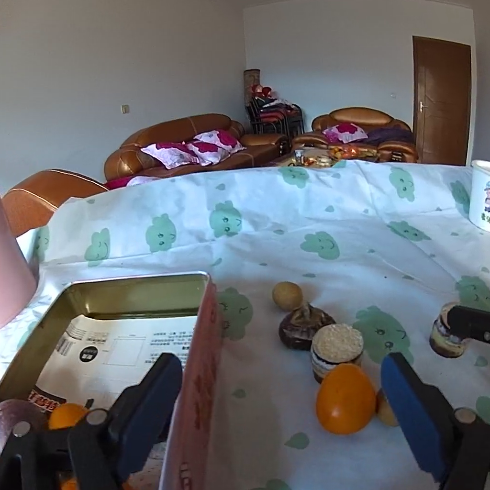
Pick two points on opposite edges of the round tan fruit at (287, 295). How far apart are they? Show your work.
Actual span ≈ 2.6 cm
Edge pixels: (272, 299), (302, 292)
Span in the image = sqrt((302 - 272)^2 + (299 - 292)^2) = 31 px
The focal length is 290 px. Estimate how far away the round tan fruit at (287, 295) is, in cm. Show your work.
Depth = focal length * actual span / span in the image = 290 * 2.6 / 31 = 24.3 cm
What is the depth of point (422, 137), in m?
3.603
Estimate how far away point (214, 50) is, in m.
3.060
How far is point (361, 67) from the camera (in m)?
3.314
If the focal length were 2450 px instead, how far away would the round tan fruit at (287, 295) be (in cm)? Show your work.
Depth = focal length * actual span / span in the image = 2450 * 2.6 / 31 = 205.5 cm
